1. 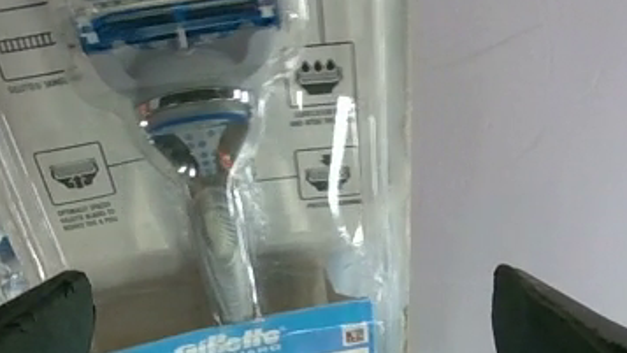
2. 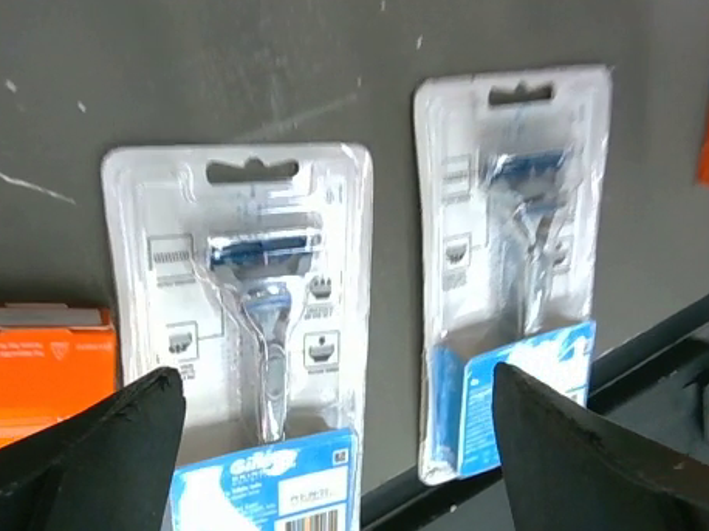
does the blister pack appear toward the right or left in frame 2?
Right
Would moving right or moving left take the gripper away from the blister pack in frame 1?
Right
